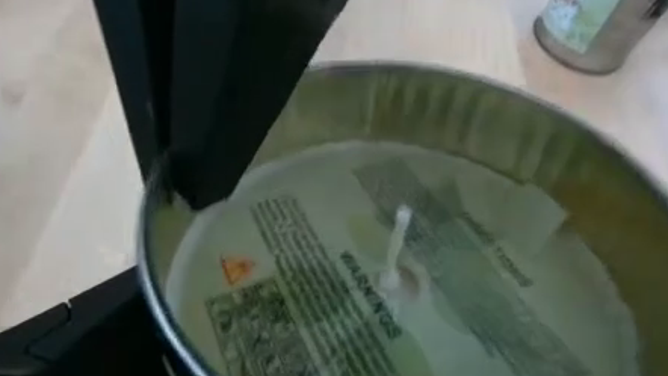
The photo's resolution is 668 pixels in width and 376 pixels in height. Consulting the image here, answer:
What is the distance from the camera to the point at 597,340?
90 mm

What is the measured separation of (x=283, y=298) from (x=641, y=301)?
0.06 meters

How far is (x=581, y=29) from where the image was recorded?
1.193 feet

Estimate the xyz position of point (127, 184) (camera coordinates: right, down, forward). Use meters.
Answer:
(-0.113, -0.002, 0.265)

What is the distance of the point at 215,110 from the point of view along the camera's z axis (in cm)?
6.9

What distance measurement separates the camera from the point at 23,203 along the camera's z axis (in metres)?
0.25

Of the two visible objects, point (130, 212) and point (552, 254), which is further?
point (130, 212)

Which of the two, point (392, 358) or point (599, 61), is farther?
point (599, 61)

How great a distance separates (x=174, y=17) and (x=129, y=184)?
0.22 meters

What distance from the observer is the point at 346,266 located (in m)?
0.10

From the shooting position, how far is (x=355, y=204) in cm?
10.8

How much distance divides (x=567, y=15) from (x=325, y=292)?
360mm

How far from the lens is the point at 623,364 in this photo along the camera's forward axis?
85mm

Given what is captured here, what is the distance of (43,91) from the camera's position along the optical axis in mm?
290

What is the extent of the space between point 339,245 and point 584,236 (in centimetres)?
4.8

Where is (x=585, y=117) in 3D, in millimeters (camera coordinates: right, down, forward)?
(183, -52, 356)

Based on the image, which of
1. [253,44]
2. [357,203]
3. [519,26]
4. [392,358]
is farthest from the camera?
[519,26]

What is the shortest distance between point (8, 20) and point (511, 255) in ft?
1.17

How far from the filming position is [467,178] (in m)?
0.11

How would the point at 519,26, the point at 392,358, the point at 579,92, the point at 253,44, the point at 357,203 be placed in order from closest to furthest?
the point at 253,44
the point at 392,358
the point at 357,203
the point at 579,92
the point at 519,26

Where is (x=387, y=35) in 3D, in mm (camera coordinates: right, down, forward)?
(41, -117, 371)

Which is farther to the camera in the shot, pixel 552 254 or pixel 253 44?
pixel 552 254
